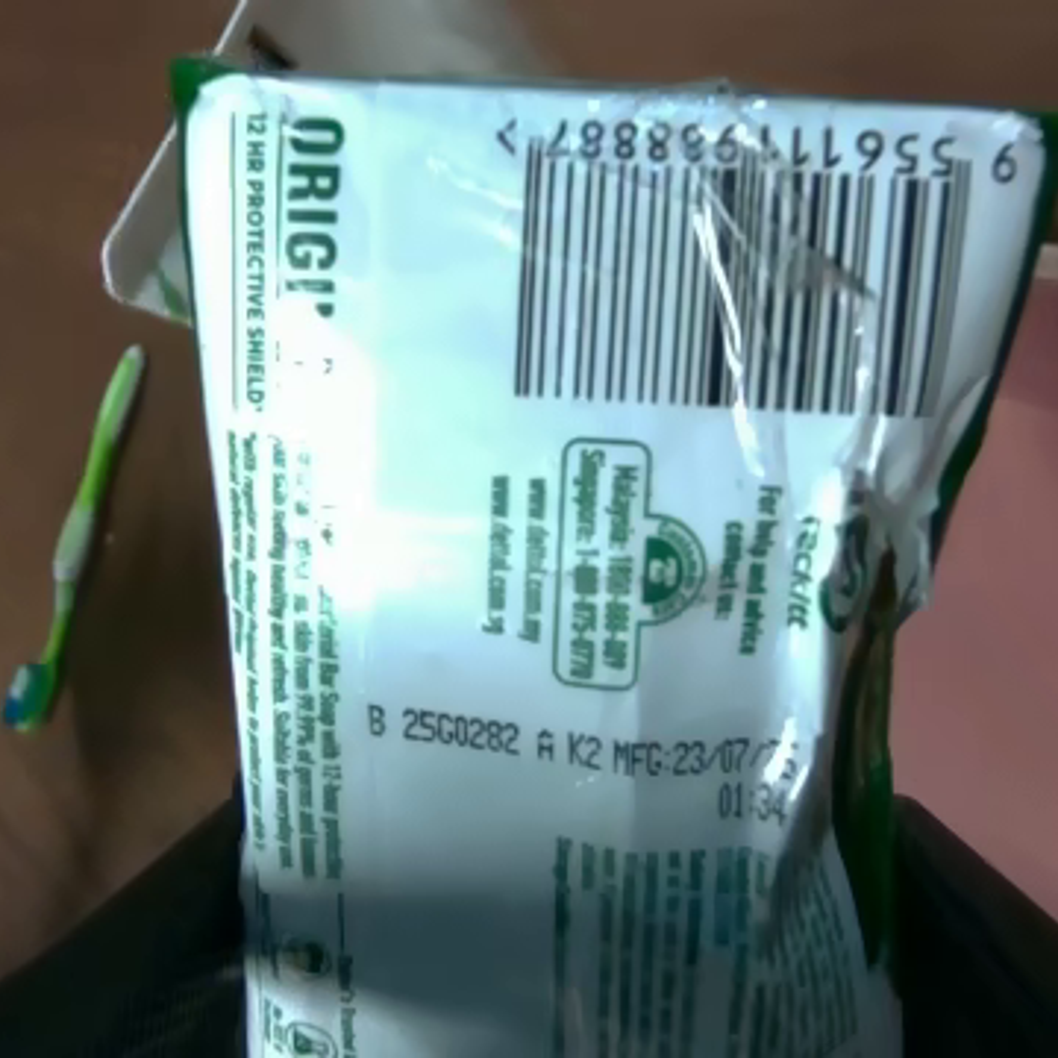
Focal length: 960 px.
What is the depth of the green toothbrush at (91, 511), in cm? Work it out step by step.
Real size ≈ 17.9 cm
Opposite edges: (20, 730), (143, 353)
Size in pixels = √((143 − 20)² + (730 − 353)²) = 397 px
Distance from the camera = focal length × real size / size in pixels = 960 × 17.9 / 397 = 43.3 cm
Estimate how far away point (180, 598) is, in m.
0.404
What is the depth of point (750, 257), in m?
0.063
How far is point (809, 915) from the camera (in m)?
0.071
